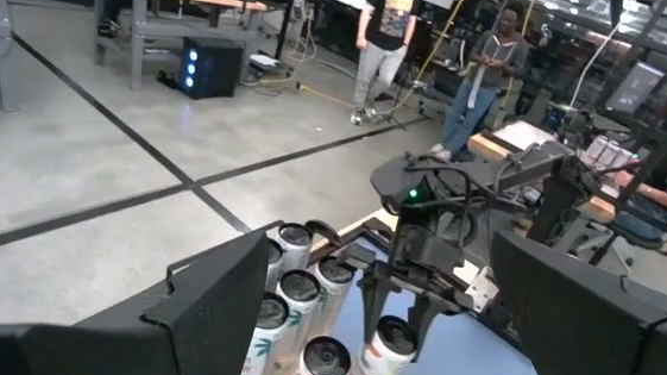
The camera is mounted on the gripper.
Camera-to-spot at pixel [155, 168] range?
Around 233 cm
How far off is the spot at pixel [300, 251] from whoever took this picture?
Around 55 cm
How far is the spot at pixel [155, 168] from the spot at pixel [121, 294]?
Around 97 cm
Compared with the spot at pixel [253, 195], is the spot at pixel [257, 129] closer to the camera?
No
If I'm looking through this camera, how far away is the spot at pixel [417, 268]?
Around 47 cm
